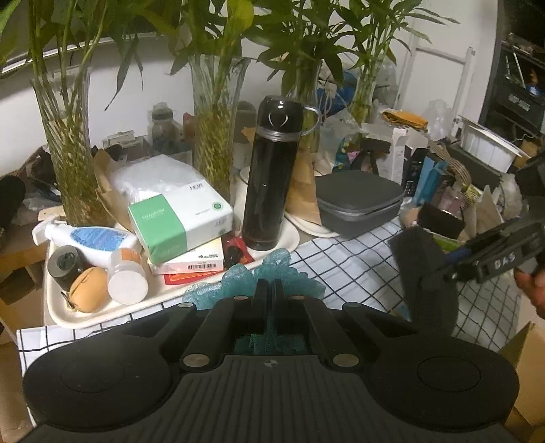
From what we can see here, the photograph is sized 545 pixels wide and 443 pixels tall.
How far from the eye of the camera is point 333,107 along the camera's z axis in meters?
0.968

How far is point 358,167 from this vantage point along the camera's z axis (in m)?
0.628

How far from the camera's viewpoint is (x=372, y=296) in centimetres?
36.3

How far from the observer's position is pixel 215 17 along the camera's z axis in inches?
11.99

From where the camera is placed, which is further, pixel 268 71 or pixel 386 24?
pixel 268 71

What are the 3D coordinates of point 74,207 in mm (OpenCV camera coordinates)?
(-325, -33, 327)

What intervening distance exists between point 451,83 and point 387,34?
632 mm

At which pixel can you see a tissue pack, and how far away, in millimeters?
[181, 225], 312 millimeters

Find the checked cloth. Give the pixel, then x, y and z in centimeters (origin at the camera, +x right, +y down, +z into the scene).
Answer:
(354,259), at (14.9, 5.7, 42.7)

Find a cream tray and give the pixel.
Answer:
[89, 315]

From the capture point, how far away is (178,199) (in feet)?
1.121

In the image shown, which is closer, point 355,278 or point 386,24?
point 355,278

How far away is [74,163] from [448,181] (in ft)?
2.639

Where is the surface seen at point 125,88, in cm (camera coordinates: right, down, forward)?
(-48.7, -46.6, 65.4)

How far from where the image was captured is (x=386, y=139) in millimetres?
566

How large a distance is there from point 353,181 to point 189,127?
0.520m

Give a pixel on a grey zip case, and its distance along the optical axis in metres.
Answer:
(358, 201), 0.439 metres

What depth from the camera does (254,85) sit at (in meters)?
0.858

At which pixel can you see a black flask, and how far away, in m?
(273, 174), 0.346 m

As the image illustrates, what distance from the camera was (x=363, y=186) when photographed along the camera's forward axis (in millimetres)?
492

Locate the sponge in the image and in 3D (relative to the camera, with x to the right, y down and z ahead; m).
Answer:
(422, 269), at (0.157, 0.044, 0.225)

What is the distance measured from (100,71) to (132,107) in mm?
191
